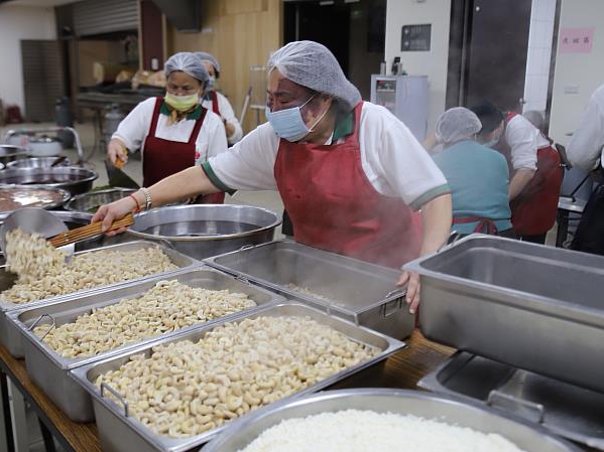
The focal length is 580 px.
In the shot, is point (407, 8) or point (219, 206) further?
point (407, 8)

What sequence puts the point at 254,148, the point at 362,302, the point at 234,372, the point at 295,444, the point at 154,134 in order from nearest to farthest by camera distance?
the point at 295,444
the point at 234,372
the point at 362,302
the point at 254,148
the point at 154,134

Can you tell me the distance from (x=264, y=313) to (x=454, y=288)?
57 centimetres

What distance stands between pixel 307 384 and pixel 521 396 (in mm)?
433

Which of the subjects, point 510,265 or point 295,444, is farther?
point 510,265

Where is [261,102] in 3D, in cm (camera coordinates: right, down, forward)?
(-63, -194, 909)

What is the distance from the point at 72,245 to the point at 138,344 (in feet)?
2.77

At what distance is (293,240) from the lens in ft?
6.88

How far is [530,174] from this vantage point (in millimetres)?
3806

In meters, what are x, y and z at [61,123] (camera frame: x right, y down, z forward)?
(-5.23, -2.23, 12.40)

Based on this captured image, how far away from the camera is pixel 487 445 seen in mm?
1003

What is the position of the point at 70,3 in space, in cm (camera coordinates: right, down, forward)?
(-604, -581, 1490)

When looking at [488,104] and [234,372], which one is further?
[488,104]

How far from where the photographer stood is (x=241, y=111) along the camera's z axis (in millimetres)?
9501

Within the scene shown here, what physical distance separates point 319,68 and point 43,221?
117cm

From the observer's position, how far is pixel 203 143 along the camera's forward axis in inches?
129

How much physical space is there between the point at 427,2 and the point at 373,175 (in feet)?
13.8

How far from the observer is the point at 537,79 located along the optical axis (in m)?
4.80

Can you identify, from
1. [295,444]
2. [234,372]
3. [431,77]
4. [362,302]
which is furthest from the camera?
[431,77]

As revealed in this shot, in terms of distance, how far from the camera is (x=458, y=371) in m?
1.22

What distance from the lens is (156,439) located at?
3.20 ft

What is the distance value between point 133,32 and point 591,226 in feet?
42.4

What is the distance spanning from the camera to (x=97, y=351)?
1350 millimetres
